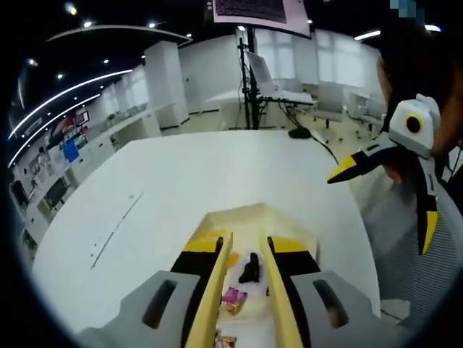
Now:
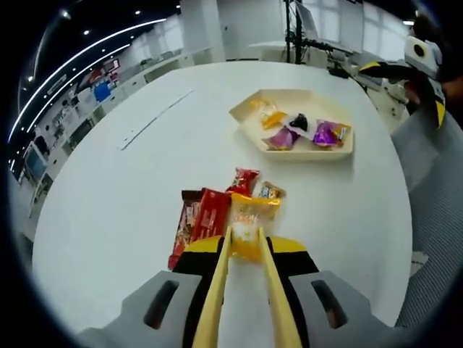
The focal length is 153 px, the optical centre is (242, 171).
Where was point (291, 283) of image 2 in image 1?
on the gripper
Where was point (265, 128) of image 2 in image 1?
hidden
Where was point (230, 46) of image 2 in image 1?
[192, 98]
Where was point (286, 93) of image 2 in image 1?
[237, 212]
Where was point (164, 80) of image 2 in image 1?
[122, 159]
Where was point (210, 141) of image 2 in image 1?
hidden
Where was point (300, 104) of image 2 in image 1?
[255, 220]
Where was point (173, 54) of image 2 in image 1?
[139, 110]
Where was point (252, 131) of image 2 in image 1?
hidden
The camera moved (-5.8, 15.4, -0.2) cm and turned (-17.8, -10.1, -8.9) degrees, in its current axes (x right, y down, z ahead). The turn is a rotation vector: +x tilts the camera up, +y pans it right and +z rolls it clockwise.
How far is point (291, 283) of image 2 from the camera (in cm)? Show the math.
In image 1: it moves with the camera, so can't triangulate
Depth ≈ 5.2 cm
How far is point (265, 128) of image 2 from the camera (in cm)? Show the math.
In image 1: hidden, so can't triangulate
Depth ≈ 24.3 cm
